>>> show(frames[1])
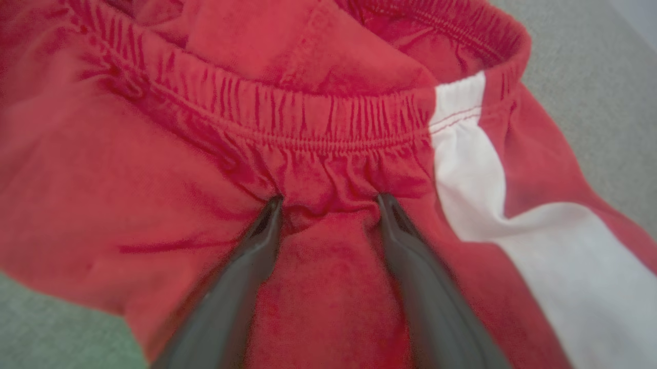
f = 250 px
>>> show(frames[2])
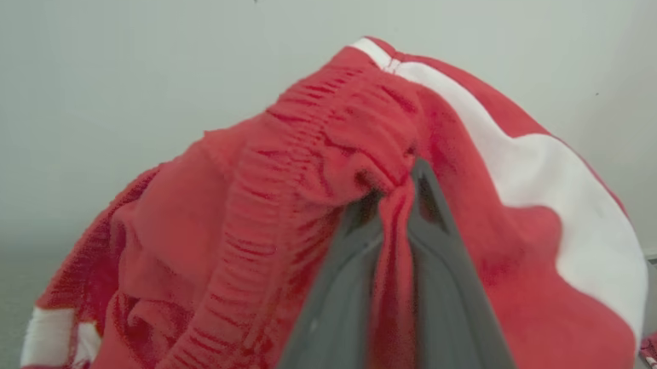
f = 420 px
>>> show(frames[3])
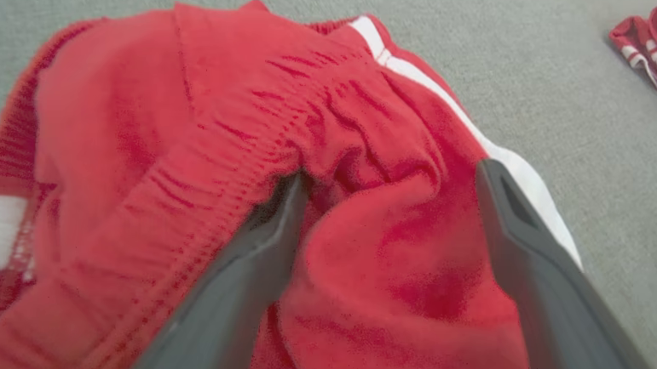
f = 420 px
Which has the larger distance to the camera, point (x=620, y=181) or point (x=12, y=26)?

Of the pair point (x=620, y=181) and point (x=12, y=26), the one farther out is point (x=620, y=181).

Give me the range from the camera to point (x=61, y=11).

Point (x=61, y=11) lies at roughly 18.9cm from the camera.

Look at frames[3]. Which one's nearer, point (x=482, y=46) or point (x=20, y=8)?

Of point (x=482, y=46) and point (x=20, y=8), the shallower in depth is point (x=20, y=8).

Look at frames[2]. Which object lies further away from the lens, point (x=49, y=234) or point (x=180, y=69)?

Between point (x=49, y=234) and point (x=180, y=69), the object deeper in the scene is point (x=49, y=234).

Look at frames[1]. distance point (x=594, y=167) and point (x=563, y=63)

Point (x=594, y=167) and point (x=563, y=63) sit about 4.7cm from each other.

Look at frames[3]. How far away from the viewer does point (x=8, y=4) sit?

The depth of point (x=8, y=4) is 18.3cm.

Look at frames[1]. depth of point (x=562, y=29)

The z-distance from the camera to point (x=562, y=29) is 10.5cm.

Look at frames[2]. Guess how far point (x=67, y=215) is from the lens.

The range from the camera to point (x=67, y=215) is 51.5cm.

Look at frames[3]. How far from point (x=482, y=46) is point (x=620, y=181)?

Between point (x=620, y=181) and point (x=482, y=46), the distance is 11.3cm.

